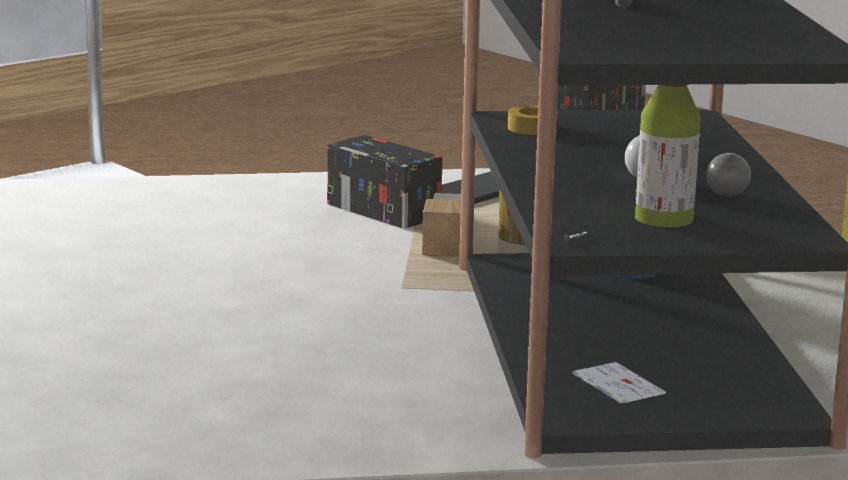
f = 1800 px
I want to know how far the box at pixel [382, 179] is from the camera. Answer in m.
2.26 metres.
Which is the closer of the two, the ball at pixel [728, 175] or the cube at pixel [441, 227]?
The ball.
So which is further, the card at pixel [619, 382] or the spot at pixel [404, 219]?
The spot at pixel [404, 219].
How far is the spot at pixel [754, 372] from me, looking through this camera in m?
1.79 metres.
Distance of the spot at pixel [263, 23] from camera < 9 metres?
Yes.
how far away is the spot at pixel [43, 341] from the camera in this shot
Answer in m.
1.88 metres.
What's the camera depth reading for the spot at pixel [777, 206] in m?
1.73 metres.
